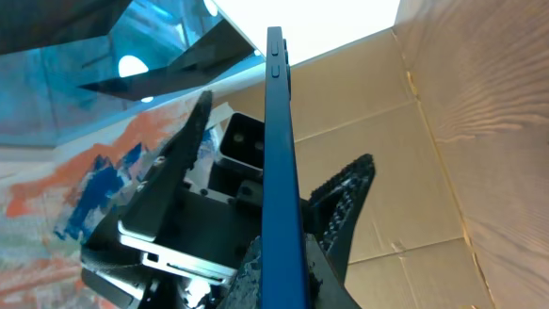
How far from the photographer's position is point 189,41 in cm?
76.3

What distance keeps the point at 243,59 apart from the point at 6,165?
92.4 cm

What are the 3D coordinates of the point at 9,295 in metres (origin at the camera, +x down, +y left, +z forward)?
(0.559, 1.051, 1.216)

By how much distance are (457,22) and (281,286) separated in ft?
1.741

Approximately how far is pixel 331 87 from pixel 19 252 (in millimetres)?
1354

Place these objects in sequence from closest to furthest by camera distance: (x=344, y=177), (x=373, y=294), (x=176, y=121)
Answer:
1. (x=344, y=177)
2. (x=373, y=294)
3. (x=176, y=121)

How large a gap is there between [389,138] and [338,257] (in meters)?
0.751

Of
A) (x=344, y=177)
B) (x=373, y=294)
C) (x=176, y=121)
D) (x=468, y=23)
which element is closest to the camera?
(x=344, y=177)

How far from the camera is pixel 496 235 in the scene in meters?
0.587

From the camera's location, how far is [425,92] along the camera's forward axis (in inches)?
29.41

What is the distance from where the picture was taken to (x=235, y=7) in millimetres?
583

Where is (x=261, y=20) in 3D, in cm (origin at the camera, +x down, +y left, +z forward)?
(-28.8, 2.8, 64.8)

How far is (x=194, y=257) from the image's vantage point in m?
0.162

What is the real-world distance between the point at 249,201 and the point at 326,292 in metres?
0.144

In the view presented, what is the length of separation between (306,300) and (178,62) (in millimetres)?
875

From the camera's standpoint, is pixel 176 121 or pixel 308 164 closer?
pixel 308 164

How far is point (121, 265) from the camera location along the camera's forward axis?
23.2 centimetres

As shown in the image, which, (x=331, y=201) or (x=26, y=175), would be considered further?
(x=26, y=175)

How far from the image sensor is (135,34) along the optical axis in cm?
67.1

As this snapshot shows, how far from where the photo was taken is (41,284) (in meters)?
1.181

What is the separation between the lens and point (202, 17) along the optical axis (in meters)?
0.679

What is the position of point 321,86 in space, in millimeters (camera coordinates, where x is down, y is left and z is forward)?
(-202, -139, 899)

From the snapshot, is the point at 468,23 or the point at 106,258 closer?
the point at 106,258
